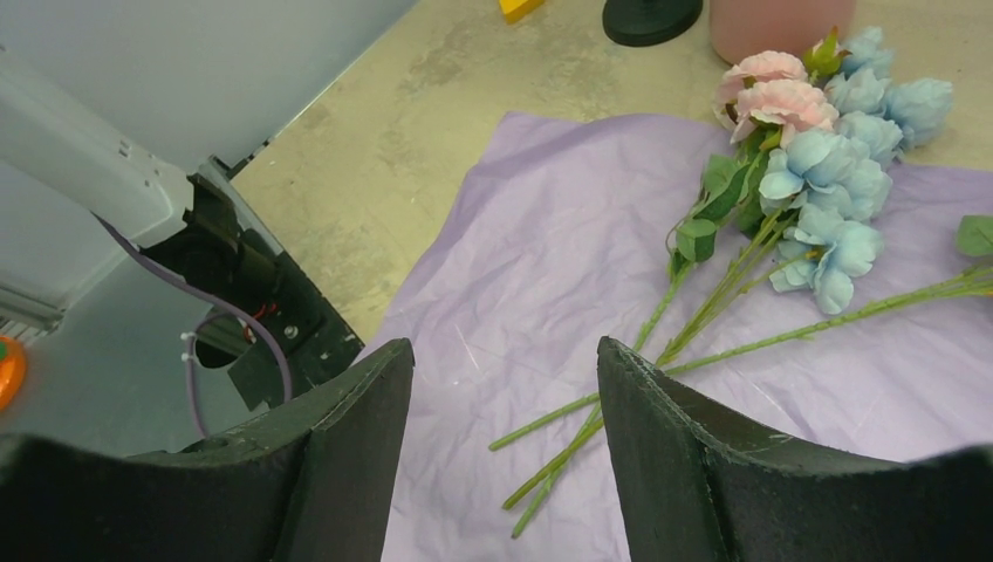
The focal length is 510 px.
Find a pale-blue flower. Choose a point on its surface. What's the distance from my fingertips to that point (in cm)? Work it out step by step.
Where the fingertips would meet: pixel (499, 378), depth ~ 14.8 cm
Pale-blue flower: pixel (918, 100), depth ~ 37.3 cm
Forward = object depth - fingertip depth = 37.3 - 14.8 = 22.5 cm
Right of the fingertips ~ 30.9 cm
Down from the fingertips ~ -16.6 cm
Straight-line distance = sqrt(forward**2 + right**2 + down**2) = sqrt(22.5**2 + 30.9**2 + (-16.6)**2) = 41.7 cm
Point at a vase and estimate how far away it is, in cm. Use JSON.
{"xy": [757, 26], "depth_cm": 44.8}
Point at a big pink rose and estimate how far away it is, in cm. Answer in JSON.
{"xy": [780, 102], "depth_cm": 37.6}
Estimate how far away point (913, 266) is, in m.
0.366
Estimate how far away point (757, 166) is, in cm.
39.7
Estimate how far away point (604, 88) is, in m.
0.549
